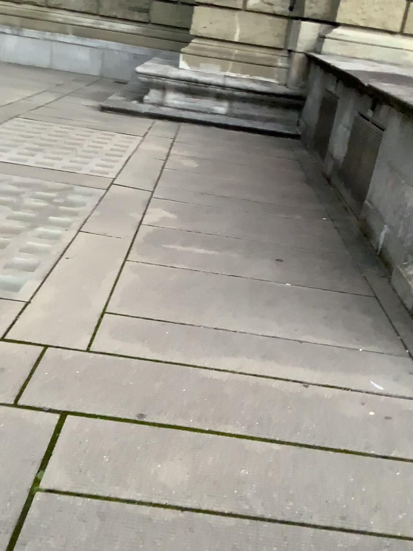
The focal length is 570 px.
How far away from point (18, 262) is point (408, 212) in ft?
8.73

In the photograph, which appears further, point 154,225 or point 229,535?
point 154,225

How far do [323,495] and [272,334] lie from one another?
1138 mm

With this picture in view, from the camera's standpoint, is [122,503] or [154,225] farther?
[154,225]

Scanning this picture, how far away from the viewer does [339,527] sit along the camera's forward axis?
1952 mm

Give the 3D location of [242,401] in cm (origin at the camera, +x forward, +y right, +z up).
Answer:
(251, 16, -55)

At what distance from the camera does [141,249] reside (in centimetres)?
392

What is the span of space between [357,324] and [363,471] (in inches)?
50.6

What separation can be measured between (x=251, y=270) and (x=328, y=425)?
1.59 meters

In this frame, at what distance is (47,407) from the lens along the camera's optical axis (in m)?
2.28

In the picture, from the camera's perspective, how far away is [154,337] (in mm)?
2894

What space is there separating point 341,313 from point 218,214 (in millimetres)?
1743

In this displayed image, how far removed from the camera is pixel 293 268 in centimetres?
402

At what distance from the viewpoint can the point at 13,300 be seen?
3.01 m

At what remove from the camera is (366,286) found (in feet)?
12.9

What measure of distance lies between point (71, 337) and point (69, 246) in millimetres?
1144

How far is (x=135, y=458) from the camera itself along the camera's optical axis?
2103 millimetres

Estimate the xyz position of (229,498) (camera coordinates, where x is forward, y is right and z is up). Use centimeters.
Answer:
(200, 8, -77)

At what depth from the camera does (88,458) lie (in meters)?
2.06

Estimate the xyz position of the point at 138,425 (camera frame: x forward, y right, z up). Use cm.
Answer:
(226, -27, -59)
